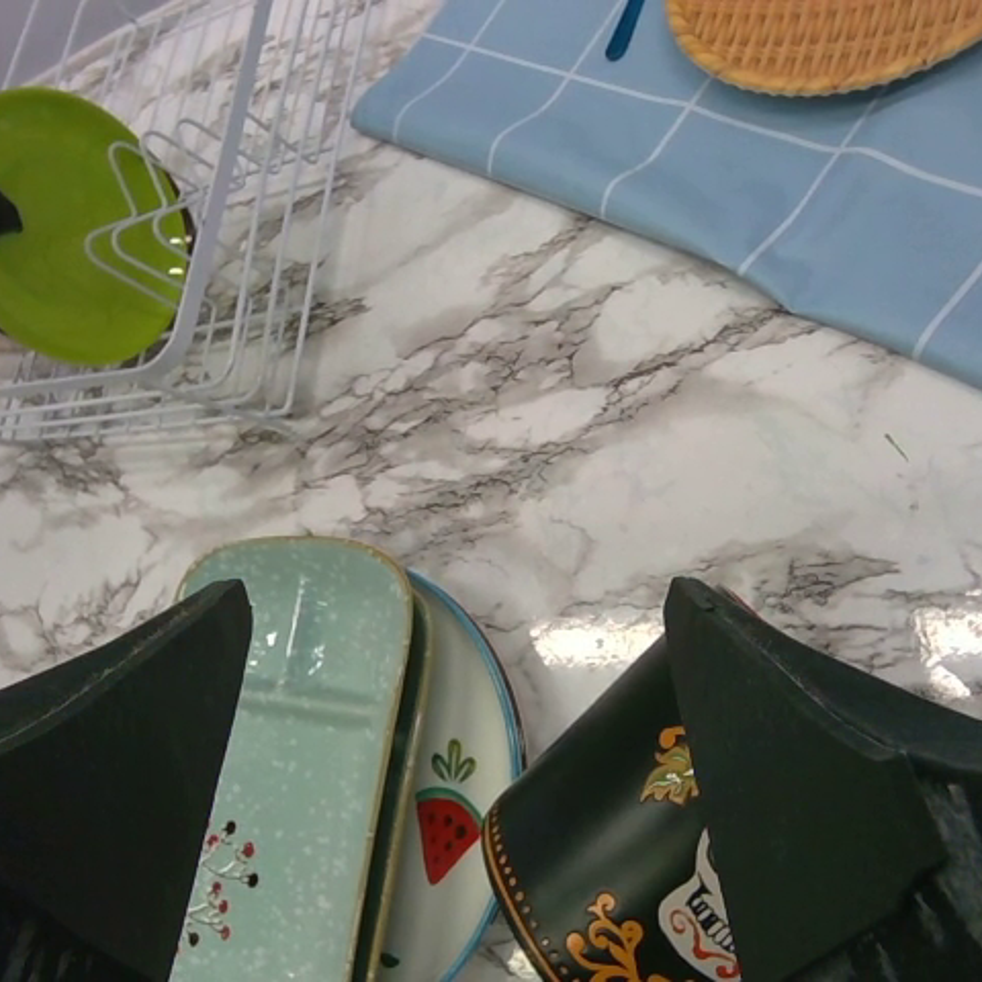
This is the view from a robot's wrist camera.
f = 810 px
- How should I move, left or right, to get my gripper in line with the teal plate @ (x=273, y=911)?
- left
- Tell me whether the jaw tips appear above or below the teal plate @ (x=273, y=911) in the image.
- above
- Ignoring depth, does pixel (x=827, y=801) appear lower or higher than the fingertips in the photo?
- lower
